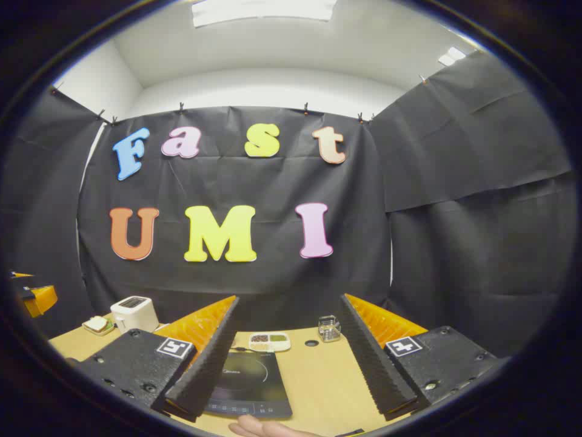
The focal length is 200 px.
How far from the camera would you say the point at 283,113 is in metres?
1.11

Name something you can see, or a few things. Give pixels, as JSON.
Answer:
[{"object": "cooktop", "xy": [248, 385]}]

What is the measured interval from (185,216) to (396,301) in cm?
123.8

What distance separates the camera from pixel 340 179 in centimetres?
103.4

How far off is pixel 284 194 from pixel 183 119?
0.88m

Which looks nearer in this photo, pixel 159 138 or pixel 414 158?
pixel 414 158

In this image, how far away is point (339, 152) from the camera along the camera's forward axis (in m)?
1.09

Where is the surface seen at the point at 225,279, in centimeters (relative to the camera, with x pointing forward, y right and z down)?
(87.3, -32.1, 33.8)

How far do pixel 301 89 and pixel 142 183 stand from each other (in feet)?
4.75

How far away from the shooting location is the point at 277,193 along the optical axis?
3.276 feet

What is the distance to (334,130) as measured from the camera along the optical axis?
1.12 m

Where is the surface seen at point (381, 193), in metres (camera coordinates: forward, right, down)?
(1.048, 0.528, -0.165)

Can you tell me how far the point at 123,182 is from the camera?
750 mm

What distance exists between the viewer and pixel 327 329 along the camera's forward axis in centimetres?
63.6

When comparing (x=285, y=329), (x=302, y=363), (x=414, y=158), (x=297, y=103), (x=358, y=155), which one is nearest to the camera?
(x=302, y=363)

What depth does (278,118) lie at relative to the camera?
1.10 metres

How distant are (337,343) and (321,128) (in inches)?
51.81

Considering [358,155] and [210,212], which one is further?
[358,155]
